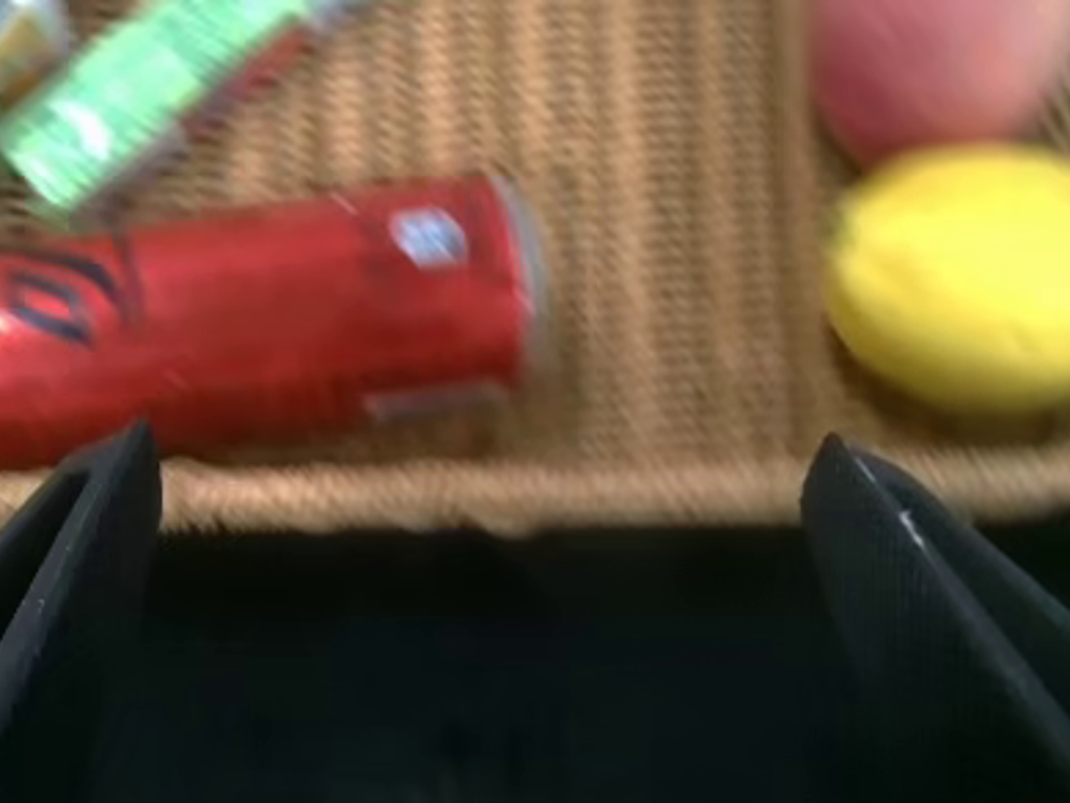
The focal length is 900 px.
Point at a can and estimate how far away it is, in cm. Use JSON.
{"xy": [202, 314], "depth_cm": 21.1}
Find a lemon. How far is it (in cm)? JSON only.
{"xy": [994, 276], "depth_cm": 21.8}
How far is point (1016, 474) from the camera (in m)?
0.205
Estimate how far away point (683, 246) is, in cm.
27.0
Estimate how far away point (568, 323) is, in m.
0.265
